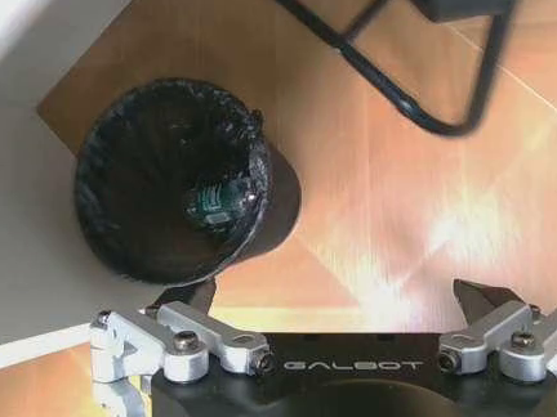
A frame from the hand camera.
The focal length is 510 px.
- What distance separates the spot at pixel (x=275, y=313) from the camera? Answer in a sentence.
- The camera is 79.9 centimeters from the spot at pixel (x=275, y=313).
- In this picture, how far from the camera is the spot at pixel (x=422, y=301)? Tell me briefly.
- Around 74.4 centimeters.
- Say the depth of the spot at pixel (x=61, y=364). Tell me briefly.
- Roughly 89.0 centimeters.
